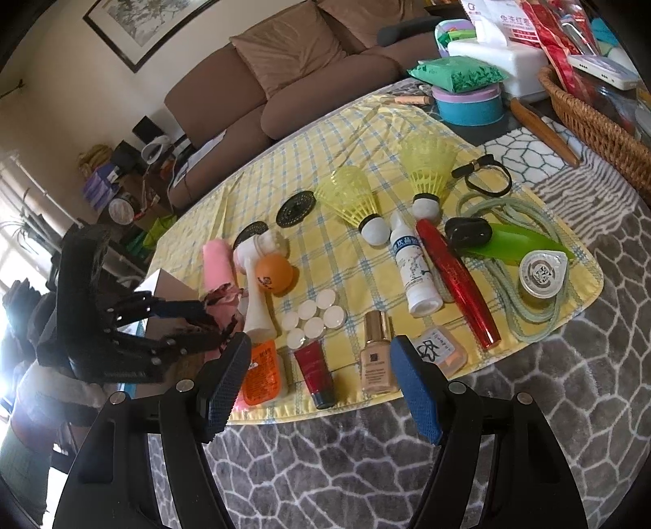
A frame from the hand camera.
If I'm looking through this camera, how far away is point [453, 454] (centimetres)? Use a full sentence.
The depth of point [453, 454] is 4 centimetres.
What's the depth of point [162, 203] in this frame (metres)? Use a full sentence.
Seen from the camera, point [162, 203] lies at a depth of 1.17 metres.
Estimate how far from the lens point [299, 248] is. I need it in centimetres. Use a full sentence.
The depth of point [299, 248] is 29 centimetres.
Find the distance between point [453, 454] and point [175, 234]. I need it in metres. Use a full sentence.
The vector from point [453, 454] to point [175, 234] has a length of 0.70 metres.
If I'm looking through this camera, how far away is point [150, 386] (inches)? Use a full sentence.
From the viewpoint of this photo, point [150, 386] is 8 inches away.
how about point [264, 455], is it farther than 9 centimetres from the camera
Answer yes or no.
Yes.
